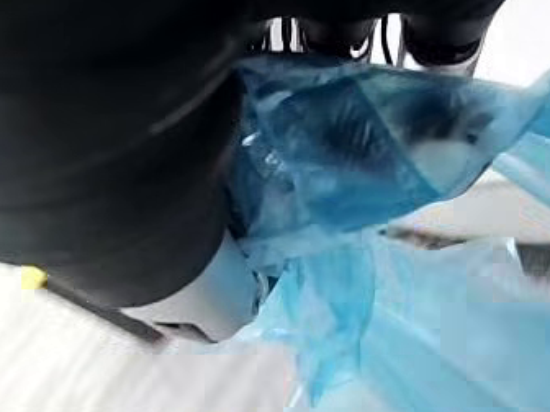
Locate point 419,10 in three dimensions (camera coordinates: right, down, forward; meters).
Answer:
(0.025, -0.034, 0.084)

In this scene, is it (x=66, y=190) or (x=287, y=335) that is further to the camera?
(x=287, y=335)

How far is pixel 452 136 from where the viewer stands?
10.3 cm

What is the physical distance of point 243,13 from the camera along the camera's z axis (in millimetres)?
65

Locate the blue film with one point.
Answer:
(342, 147)

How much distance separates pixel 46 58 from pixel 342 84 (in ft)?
0.19

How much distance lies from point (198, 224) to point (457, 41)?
0.206 ft

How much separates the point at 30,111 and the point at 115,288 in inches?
1.55

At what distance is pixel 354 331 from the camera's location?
0.16 m

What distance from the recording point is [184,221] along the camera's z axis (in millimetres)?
80

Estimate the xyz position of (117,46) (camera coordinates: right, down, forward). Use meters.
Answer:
(-0.017, -0.018, 0.055)

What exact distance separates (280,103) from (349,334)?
95 millimetres

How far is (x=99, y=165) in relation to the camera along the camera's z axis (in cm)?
6.2

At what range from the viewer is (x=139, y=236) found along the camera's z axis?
0.07 metres

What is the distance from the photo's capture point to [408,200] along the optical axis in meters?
0.10

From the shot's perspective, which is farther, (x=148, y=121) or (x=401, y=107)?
(x=401, y=107)

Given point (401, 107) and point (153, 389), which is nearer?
point (401, 107)

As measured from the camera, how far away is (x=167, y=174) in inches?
2.74
